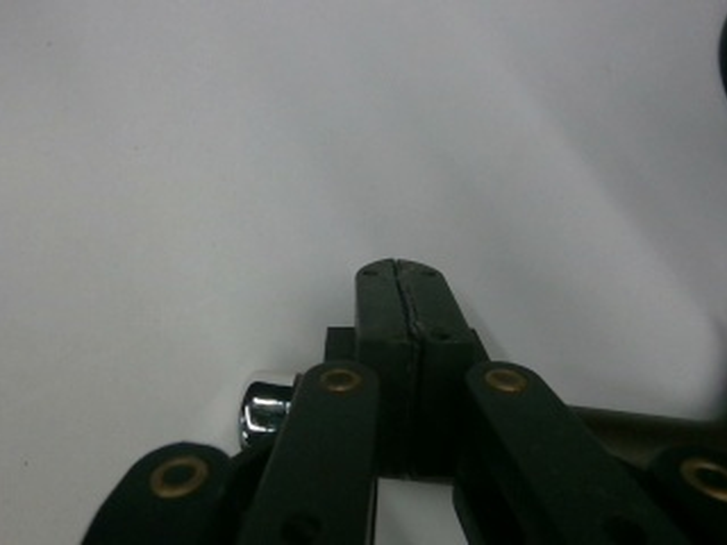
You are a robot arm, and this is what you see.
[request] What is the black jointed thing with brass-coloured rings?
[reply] A robot gripper
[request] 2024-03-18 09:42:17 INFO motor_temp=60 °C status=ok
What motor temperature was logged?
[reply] 60 °C
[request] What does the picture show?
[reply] A black gripper with its jaws closed over a pale surface, with a shiny chrome piece and a dark bar partly hidden behind it.
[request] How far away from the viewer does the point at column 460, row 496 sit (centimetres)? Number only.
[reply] 7.6
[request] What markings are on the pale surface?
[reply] A few tiny dark specks
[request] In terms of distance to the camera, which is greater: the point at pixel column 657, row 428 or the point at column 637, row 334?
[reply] point at column 637, row 334
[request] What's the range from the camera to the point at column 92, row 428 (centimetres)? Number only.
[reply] 11.4
